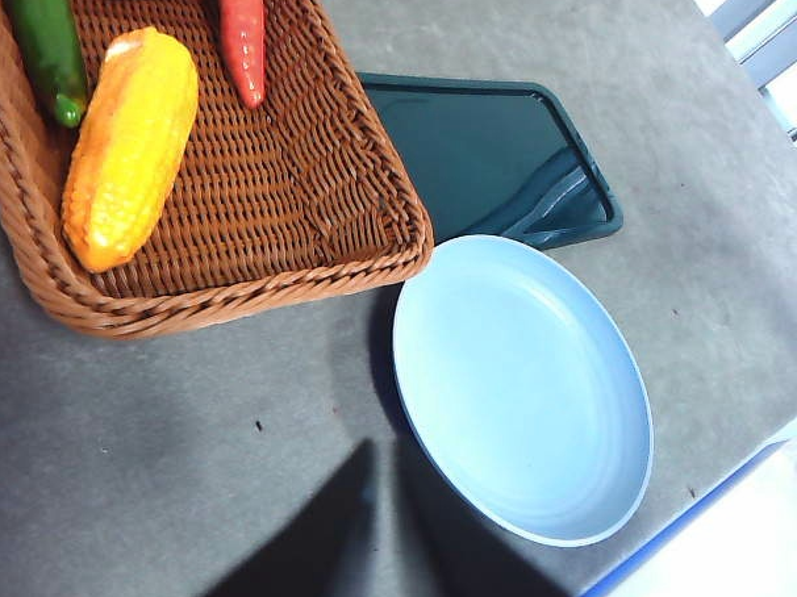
Left or right: which way must the jaws travel to line up with the green vegetable seen at [48, 47]? Return JSON.
=> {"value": "left"}
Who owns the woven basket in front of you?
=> Can't tell from the photo.
My fingers vs the plate seen at [521, 389]: how far apart, left to right? (in centimeters) Roughly is fine. Return JSON. Positive means right.
=> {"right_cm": 9}
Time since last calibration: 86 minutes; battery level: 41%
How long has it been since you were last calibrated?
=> 86 minutes
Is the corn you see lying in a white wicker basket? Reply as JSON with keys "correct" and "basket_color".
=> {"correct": false, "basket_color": "brown"}
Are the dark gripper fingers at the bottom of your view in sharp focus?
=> No, they're blurry.
Work out how much the end effector should move sideways and vertically to point at the corn seen at [130, 143]. (in centimeters) Roughly is fine. Return JSON. Count right and down as positive.
=> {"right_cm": -12, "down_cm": -5}
would 16 centimeters of forward travel leave the gripper short of the plate seen at [521, 389]
Return JSON.
=> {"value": true}
